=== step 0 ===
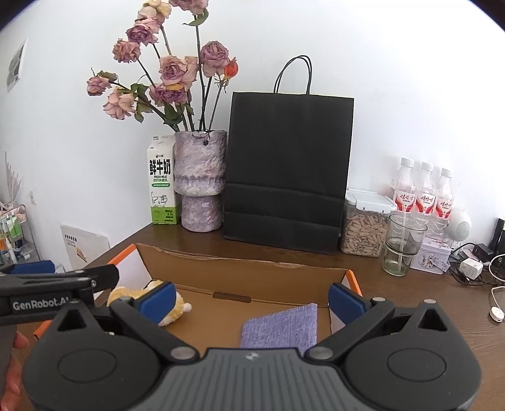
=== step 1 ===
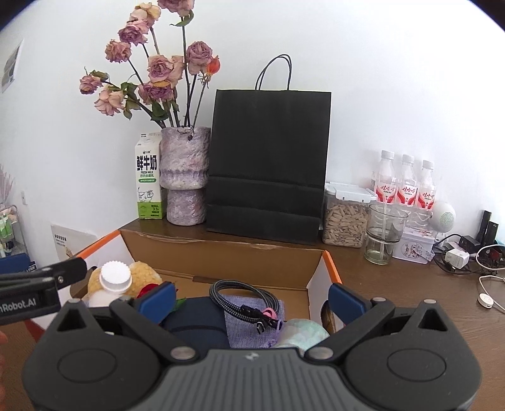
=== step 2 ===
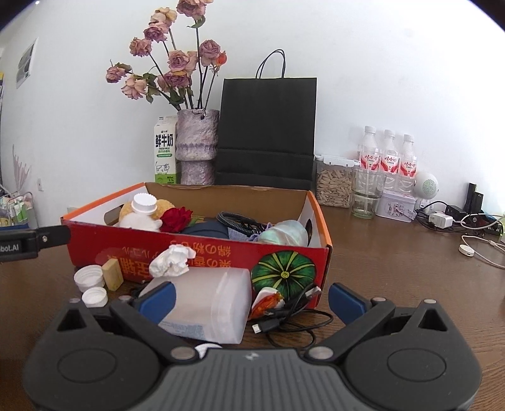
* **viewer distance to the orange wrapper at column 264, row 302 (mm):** 198
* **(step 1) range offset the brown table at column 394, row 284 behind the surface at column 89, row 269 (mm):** 96
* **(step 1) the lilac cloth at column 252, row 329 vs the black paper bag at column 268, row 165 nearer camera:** lilac cloth
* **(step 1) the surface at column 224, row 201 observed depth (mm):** 522
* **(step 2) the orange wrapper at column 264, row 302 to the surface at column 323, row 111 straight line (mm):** 597
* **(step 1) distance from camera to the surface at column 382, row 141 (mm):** 494
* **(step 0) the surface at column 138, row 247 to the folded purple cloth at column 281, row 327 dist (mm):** 249
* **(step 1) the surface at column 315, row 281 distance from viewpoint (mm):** 318
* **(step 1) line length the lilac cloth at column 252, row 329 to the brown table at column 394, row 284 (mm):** 283
